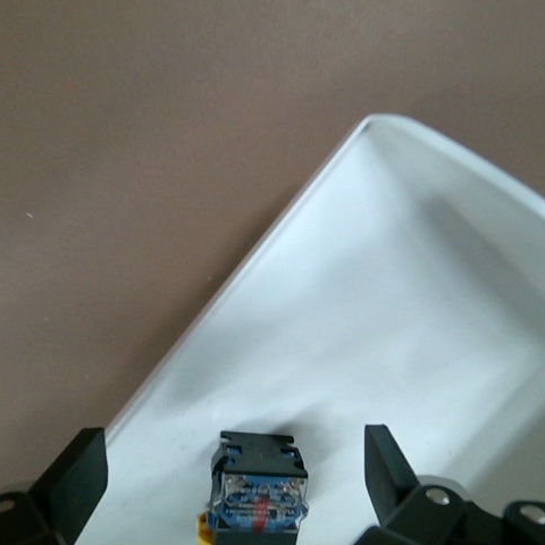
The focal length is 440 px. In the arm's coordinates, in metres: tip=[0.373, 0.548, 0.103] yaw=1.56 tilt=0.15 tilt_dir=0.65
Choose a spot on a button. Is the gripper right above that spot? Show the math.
Button: at (259, 483)
Where the gripper would land: (232, 404)
Error right in the picture ≈ 0.008 m
Error up in the picture ≈ -0.017 m
Picture right, in the arm's axes = (cos(yaw), sin(yaw)) = (cos(1.56), sin(1.56)) = (0.011, 1.000)
Picture up, in the arm's axes = (-sin(yaw), cos(yaw)) = (-1.000, 0.011)
Move = error right × picture right + error up × picture up = 0.008 × (0.011, 1.000) + (-0.017) × (-1.000, 0.011) = (0.017, 0.008) m
New position = tip + move = (0.373, 0.548) + (0.017, 0.008) = (0.390, 0.556) m
Distance to move = √(0.017² + 0.008²) = 0.019 m
Lined up (within 0.02 m)? 0.019 < 0.02, so yes
